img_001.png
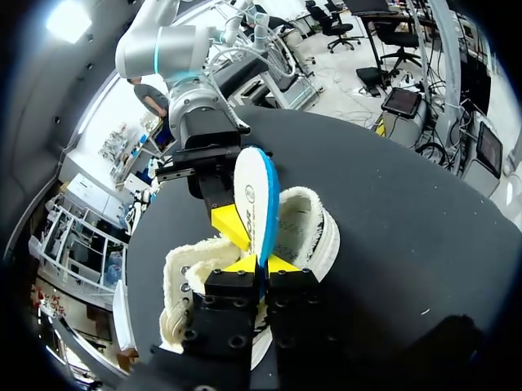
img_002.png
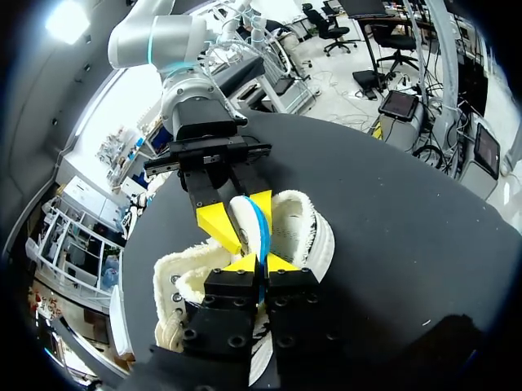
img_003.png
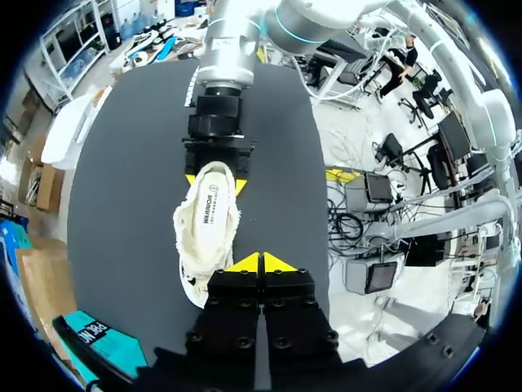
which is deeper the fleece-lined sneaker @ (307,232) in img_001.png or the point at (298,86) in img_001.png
the point at (298,86) in img_001.png
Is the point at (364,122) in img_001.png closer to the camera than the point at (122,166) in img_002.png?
yes
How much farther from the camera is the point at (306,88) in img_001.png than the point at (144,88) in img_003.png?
42.4 in
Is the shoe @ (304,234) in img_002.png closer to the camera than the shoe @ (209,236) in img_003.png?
yes
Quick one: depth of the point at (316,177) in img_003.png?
15.0 in
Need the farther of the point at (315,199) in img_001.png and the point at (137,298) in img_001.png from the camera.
the point at (137,298) in img_001.png
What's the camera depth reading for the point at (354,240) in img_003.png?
40.1 in
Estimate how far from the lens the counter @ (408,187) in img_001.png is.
4.9 in
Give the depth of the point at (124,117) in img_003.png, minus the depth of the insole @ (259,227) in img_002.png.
8.8 in
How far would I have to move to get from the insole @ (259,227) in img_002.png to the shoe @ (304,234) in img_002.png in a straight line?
1.3 in
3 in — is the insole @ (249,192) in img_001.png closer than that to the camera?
no
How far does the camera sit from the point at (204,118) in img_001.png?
7.5 in
